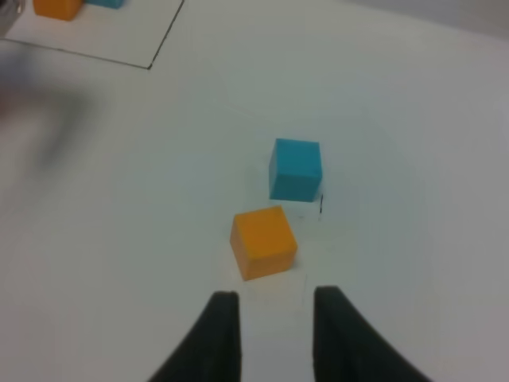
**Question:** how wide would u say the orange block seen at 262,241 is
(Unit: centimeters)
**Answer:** ~5.2 cm

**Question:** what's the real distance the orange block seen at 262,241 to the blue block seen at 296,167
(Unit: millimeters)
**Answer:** ~82 mm

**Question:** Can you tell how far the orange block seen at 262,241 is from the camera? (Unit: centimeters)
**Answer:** ~36.8 cm

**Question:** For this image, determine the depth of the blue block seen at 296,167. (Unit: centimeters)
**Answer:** ~41.6 cm

